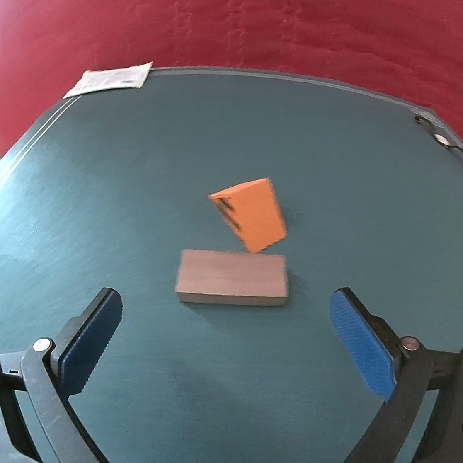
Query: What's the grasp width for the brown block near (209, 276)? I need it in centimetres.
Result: Close to 2.9 centimetres.
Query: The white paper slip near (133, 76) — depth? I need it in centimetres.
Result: I'd say 36.7 centimetres.
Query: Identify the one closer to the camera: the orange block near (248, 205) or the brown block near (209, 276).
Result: The brown block is closer.
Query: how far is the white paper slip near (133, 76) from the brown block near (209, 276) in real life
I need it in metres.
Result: ~0.386 metres
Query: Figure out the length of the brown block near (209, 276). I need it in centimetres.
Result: 5.9 centimetres.
